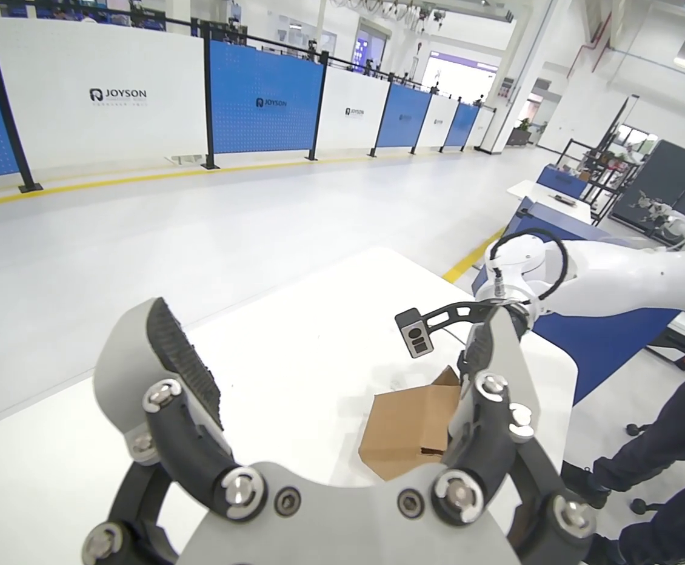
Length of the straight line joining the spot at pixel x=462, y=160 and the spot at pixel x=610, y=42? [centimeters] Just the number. 349.1
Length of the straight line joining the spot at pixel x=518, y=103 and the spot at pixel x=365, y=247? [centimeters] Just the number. 563.6
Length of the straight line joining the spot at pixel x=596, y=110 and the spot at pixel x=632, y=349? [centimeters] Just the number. 699.2
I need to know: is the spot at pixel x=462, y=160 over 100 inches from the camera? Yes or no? yes
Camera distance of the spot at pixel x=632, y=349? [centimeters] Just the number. 98.6
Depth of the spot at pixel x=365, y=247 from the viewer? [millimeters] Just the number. 2265
